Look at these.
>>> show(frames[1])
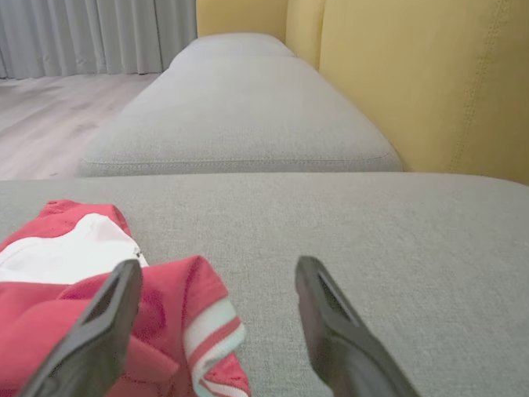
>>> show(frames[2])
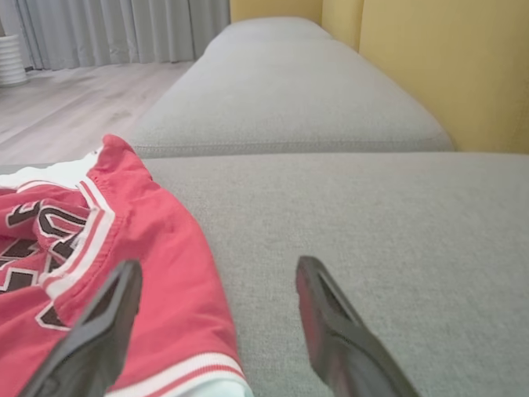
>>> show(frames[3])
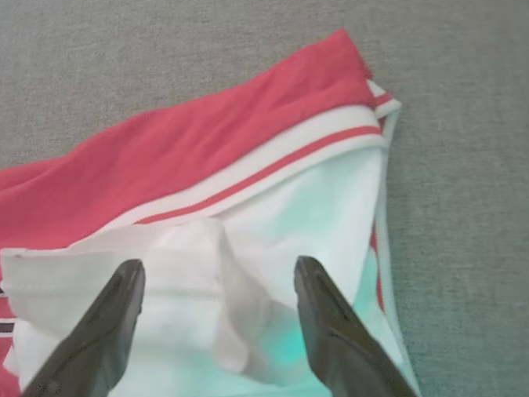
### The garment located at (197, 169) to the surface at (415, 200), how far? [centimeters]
approx. 8.6cm

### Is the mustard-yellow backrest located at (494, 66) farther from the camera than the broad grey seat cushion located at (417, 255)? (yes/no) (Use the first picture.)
yes

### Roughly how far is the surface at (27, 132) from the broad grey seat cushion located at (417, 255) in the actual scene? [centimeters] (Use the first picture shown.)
approx. 214.0cm

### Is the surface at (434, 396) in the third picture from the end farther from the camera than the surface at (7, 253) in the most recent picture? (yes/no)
yes

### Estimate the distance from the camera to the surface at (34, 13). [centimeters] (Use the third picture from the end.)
approx. 332.0cm

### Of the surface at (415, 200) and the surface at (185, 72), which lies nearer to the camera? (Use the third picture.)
the surface at (415, 200)

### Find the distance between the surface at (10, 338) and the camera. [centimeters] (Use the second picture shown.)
approx. 19.0cm

